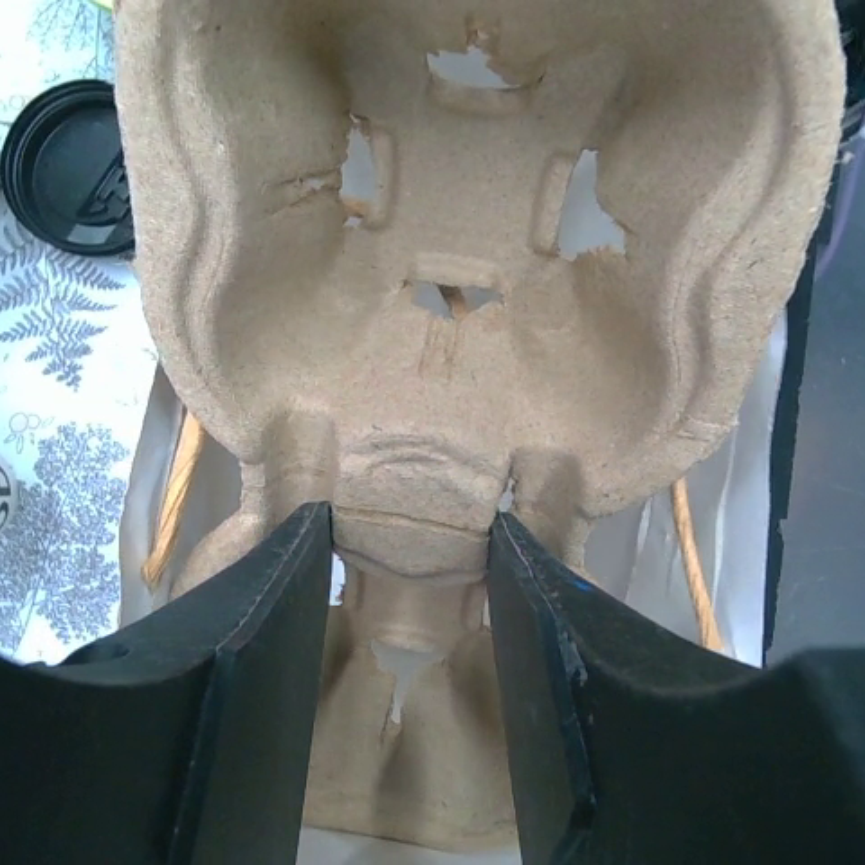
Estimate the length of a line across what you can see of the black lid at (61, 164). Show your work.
Actual size ≈ 8.8 cm
Edge pixels: (51, 88), (74, 252)
Size in pixels = √((74 − 51)² + (252 − 88)²) = 166 px
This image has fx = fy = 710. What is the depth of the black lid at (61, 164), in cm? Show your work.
Depth = focal length × actual size / size in pixels = 710 × 8.8 / 166 = 37.6 cm
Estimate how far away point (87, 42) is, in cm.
40.1
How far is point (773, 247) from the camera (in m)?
0.104
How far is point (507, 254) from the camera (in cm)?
14.9
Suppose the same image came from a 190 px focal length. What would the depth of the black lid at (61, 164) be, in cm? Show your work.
Depth = focal length × actual size / size in pixels = 190 × 8.8 / 166 = 10.1 cm
